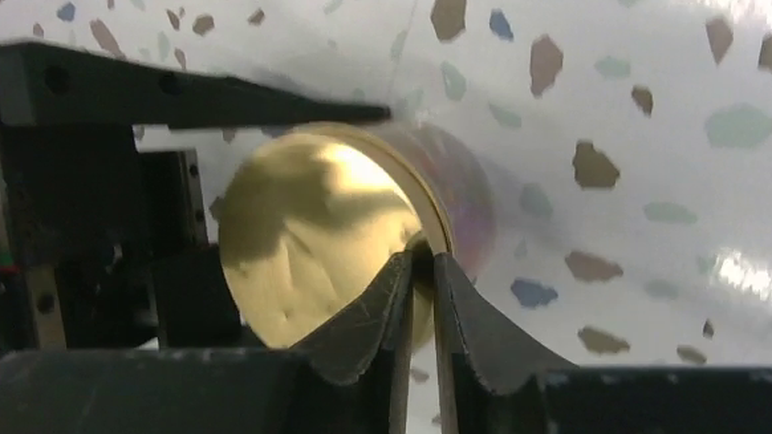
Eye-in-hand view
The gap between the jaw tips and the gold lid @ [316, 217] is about 38 millimeters.
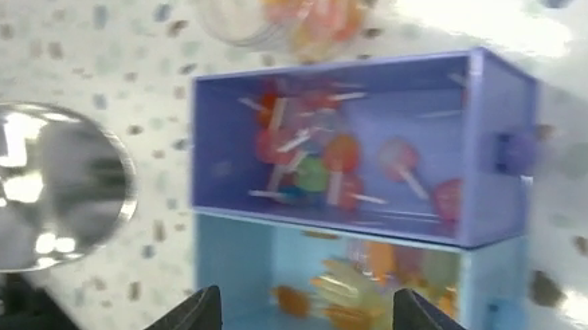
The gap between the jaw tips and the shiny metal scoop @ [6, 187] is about 115 millimeters.
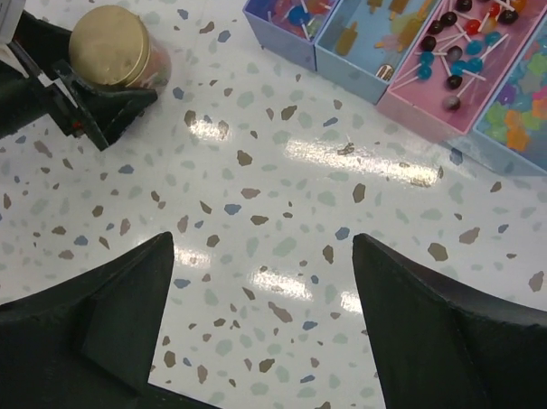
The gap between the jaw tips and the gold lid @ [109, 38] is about 301 millimeters.
